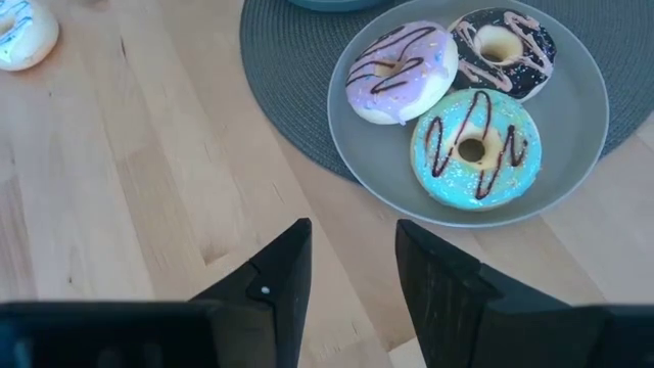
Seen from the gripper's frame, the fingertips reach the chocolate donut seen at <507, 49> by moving 12.3 cm right, 6.3 cm up and 17.0 cm forward.
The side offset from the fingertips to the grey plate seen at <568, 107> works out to 16.7 cm right.
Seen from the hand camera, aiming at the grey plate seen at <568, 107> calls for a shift up.
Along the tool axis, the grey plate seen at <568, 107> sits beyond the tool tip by 15.1 cm.
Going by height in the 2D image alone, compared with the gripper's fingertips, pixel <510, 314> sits lower.
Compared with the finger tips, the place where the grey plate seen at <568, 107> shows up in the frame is higher.
